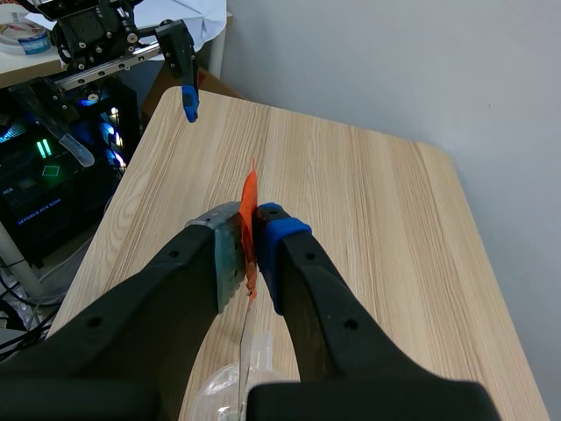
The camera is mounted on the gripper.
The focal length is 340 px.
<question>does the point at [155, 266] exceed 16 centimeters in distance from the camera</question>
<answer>no</answer>
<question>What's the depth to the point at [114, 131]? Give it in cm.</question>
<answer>Roughly 110.3 centimeters.</answer>
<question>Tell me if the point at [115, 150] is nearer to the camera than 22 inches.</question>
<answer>no</answer>
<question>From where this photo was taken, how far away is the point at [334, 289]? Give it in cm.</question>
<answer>7.6 centimeters from the camera.</answer>
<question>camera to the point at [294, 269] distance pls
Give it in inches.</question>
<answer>3.4 inches.</answer>
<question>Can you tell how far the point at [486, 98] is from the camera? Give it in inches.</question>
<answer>Around 25.2 inches.</answer>
